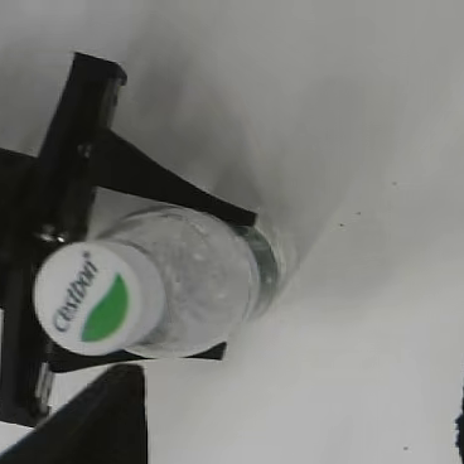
<question>how to center the jaws on the white cap? left or right, up or down, how much
Give it in mm.</question>
<answer>left: 54 millimeters / up: 0 millimeters</answer>
<question>Are the gripper fingertips closer than 51 millimeters to the bottle? (yes/no)</question>
<answer>no</answer>
<question>How far must the end effector move forward until its tips are level with the white cap, in mm?</question>
<answer>52 millimeters</answer>
